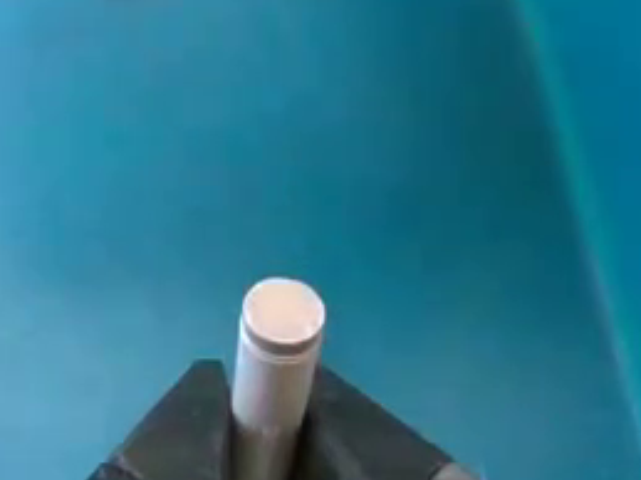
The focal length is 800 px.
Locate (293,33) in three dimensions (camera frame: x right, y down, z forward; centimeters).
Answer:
(-0.5, -3.5, 13.7)

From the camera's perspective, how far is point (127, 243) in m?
0.144

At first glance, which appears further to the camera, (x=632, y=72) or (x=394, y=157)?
(x=394, y=157)

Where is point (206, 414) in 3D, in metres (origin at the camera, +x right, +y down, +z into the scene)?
(-0.012, 0.019, 0.086)

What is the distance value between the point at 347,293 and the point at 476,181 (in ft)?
0.096

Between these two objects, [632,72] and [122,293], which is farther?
[122,293]

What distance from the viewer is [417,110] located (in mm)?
141

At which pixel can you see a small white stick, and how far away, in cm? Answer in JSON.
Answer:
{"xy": [275, 367], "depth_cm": 8.0}

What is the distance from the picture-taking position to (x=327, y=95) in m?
0.140

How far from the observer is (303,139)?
0.463 feet

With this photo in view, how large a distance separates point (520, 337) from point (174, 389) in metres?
0.077

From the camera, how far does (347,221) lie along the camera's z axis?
14.5 cm

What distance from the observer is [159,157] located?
141 millimetres

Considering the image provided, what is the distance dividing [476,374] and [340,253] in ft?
0.109

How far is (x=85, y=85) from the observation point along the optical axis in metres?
0.137

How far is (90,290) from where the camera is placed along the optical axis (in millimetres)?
145

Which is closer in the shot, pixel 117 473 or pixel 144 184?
pixel 117 473

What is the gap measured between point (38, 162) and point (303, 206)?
0.159 ft
